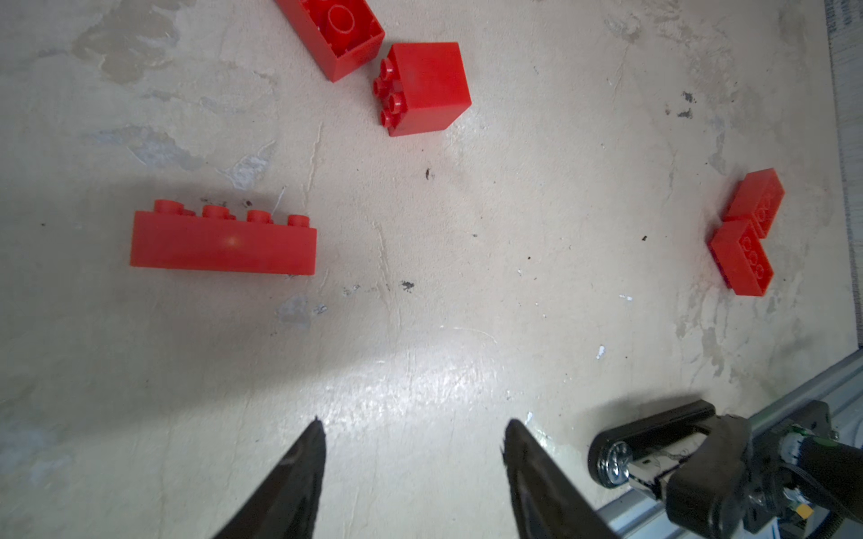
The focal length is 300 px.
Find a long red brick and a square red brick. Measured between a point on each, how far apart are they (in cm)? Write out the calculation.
Long red brick: pixel (224, 242), depth: about 11.9 cm
Square red brick: pixel (423, 89), depth: about 15.3 cm
Difference across the image: about 10.9 cm
Depth difference = 15.3 - 11.9 = 3.4 cm
Straight-line distance = sqrt(difference across the image^2 + depth difference^2) = sqrt(10.9^2 + 3.4^2) = 11.4 cm
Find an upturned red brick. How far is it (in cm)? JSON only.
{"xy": [336, 32], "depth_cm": 14.8}
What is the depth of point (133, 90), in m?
0.135
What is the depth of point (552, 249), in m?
0.221
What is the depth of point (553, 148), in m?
0.225
